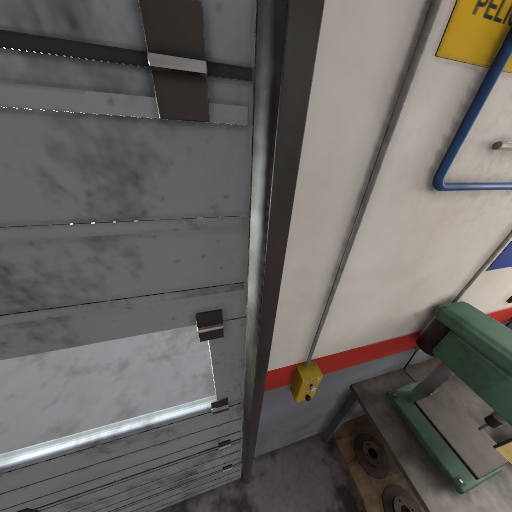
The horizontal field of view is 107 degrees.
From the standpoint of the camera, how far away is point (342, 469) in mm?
1491

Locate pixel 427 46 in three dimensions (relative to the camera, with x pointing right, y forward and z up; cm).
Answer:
(30.7, 33.7, 37.5)

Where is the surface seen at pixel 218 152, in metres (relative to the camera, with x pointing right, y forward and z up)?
(-0.054, 0.269, 0.148)

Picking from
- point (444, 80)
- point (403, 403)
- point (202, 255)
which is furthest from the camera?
point (403, 403)

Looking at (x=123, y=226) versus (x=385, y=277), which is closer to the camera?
(x=123, y=226)

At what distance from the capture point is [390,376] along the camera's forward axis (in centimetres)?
124.2

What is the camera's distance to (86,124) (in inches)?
8.64

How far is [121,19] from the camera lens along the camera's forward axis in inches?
7.37

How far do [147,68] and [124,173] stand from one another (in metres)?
0.121

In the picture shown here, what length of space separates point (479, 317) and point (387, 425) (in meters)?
0.732

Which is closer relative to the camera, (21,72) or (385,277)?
(21,72)

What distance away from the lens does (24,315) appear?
0.317 metres

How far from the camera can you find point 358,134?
38.7cm

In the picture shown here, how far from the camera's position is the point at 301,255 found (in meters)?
0.519

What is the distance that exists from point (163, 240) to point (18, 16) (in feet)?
0.812

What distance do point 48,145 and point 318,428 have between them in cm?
221.3

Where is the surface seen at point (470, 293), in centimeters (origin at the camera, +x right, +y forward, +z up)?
(107.9, 94.9, -18.9)

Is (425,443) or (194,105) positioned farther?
(425,443)

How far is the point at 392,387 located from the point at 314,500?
3.421 feet

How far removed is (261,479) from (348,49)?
232.0cm

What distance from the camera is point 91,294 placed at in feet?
1.089

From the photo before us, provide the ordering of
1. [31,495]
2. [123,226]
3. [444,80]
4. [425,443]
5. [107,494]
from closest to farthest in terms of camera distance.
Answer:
[123,226]
[444,80]
[31,495]
[107,494]
[425,443]

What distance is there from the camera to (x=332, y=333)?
79.4cm
